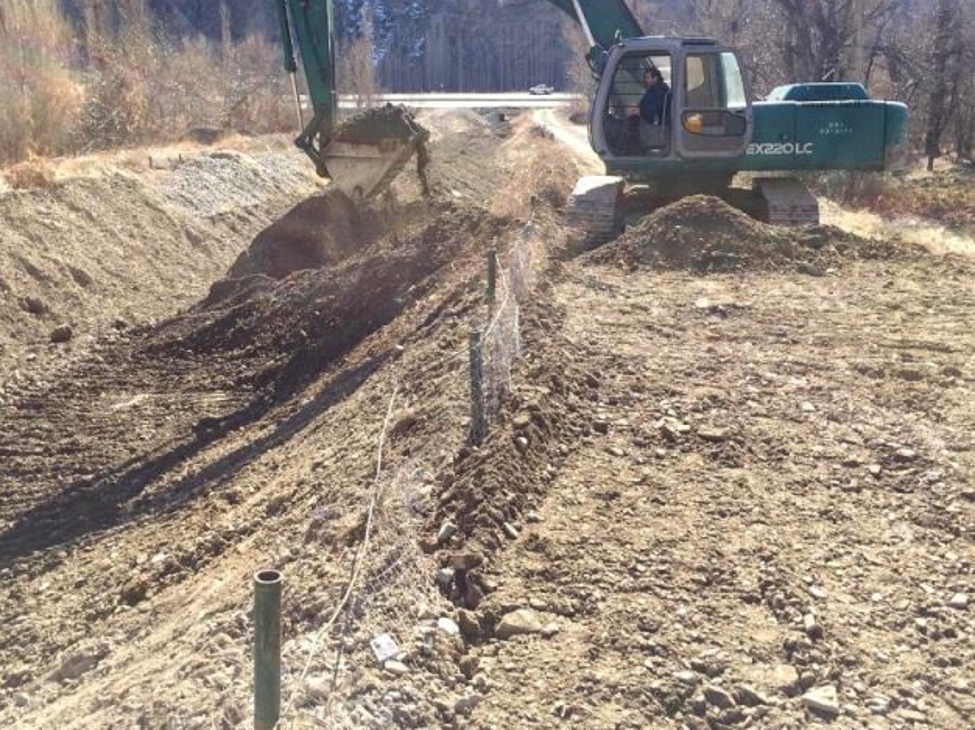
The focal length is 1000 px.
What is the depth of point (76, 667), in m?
3.799
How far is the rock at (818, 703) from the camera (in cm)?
295.1
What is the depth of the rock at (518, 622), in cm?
327.0
